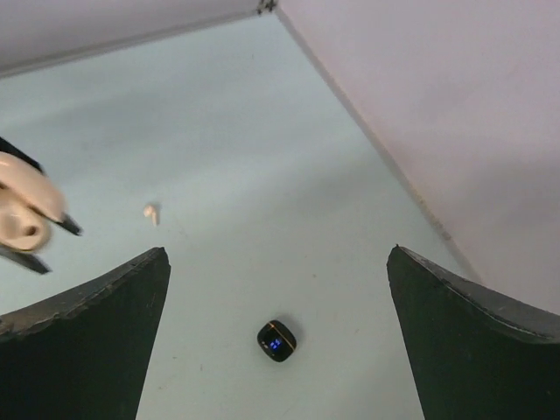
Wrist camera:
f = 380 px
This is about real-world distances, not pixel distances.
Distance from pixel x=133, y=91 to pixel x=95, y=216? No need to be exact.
It's about 239 mm.
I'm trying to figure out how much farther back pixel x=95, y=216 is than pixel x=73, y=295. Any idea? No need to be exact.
Approximately 457 mm.
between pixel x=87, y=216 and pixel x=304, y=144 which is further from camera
Pixel x=304, y=144 is deeper.
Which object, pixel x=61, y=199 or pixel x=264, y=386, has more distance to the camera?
Pixel x=264, y=386 is further away.
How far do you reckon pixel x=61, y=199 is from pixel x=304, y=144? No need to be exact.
About 524 mm.
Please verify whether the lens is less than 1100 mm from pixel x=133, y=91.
Yes
